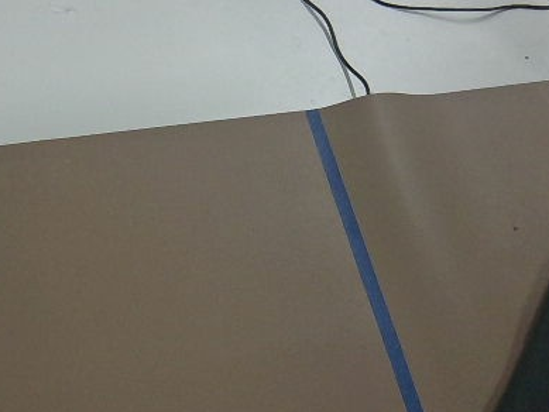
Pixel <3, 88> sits 54.4 cm from the camera.
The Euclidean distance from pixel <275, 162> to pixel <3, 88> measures 25.9 cm.
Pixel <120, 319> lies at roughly 38.7 cm from the camera.
